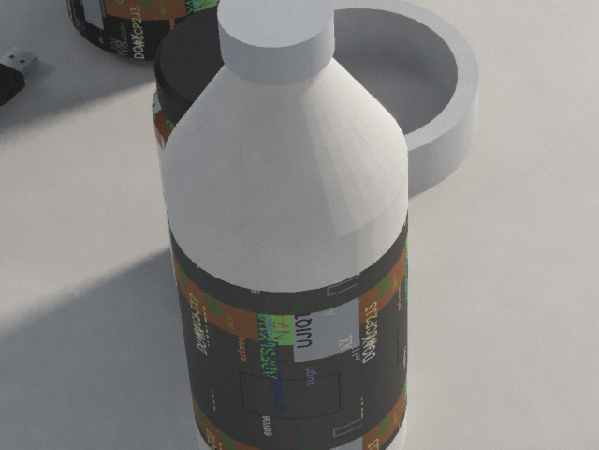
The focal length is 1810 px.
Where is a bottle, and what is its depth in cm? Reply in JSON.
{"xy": [290, 242], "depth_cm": 48.2}
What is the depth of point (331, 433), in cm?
54.4
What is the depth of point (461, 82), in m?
0.67
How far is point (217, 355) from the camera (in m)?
0.53
